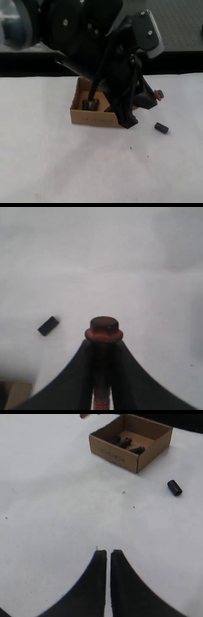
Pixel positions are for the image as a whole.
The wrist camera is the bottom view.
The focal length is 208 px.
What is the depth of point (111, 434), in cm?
57.8
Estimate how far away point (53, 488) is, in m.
0.467
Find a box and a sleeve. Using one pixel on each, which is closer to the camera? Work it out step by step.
Box: pixel (115, 453), depth ~ 48.7 cm
Sleeve: pixel (174, 488), depth ~ 43.0 cm
Depths: 43.0 < 48.7
Answer: sleeve
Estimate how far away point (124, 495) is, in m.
0.441
